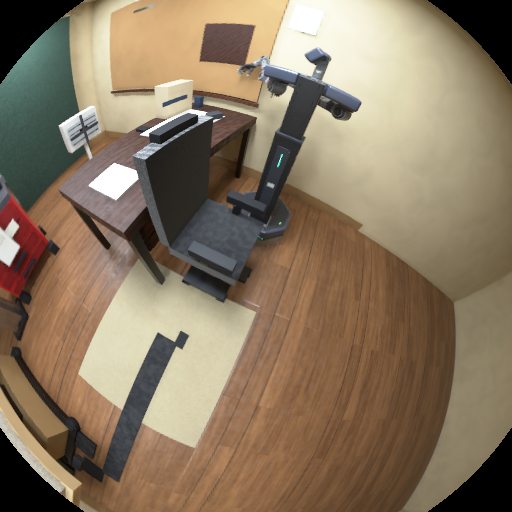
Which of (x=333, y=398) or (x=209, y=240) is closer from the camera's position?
(x=209, y=240)

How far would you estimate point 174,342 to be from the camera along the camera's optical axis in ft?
3.800

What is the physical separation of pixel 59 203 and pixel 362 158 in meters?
3.655

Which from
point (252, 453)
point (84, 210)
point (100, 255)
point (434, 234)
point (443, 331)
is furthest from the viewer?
point (443, 331)

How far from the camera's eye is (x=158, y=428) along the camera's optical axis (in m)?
0.800

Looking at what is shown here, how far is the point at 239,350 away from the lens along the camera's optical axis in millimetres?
1248

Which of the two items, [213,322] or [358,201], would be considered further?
[358,201]

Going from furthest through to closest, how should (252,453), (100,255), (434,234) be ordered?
1. (434,234)
2. (100,255)
3. (252,453)

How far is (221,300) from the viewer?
54.19 inches

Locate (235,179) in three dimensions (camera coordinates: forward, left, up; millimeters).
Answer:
(2095, 246, 920)

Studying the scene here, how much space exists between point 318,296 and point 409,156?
5.420 ft

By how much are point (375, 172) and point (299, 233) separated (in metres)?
1.061

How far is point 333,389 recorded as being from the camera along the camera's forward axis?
4.013 ft

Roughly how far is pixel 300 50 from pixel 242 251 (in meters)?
1.728

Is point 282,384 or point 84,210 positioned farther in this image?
point 282,384

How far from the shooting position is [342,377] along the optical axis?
4.222ft

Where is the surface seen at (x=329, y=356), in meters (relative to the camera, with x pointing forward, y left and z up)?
(1.366, -0.640, -0.875)

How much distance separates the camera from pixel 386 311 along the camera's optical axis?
1706 mm

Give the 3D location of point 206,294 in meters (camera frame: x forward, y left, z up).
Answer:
(1.393, 0.386, -0.300)

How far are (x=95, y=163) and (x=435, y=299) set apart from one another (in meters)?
4.522

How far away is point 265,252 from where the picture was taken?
5.604 ft

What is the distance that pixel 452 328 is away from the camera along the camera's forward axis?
1.872 metres

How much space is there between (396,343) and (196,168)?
98.69 inches
